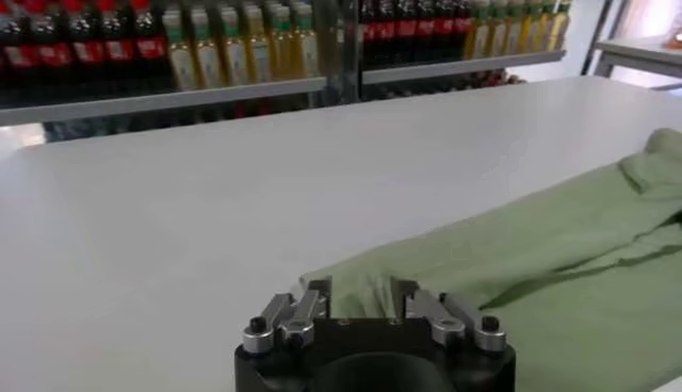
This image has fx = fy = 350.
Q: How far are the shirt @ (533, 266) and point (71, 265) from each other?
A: 40.5 centimetres.
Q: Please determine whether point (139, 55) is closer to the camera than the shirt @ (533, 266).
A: No.
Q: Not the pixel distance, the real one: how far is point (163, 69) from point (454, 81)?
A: 110.7 centimetres.
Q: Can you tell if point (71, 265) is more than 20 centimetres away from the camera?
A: Yes.
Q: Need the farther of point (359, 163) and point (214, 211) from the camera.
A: Point (359, 163).
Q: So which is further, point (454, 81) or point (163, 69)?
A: Point (454, 81).
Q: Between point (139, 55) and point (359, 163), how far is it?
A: 78.5 centimetres.
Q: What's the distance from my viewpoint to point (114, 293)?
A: 29.1 centimetres.
